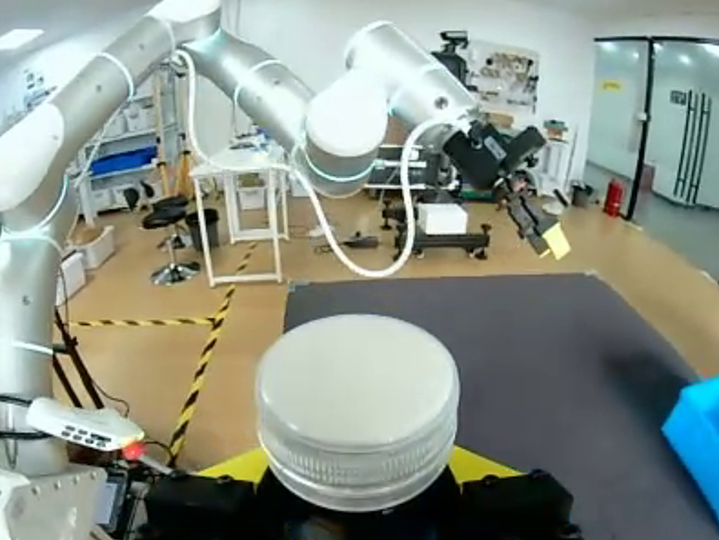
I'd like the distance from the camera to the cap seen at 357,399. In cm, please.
7.2
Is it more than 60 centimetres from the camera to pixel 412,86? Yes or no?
No
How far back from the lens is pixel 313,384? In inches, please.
3.0
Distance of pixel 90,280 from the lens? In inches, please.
92.4
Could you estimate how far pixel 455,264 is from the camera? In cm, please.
257.1
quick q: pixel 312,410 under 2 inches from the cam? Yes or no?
No
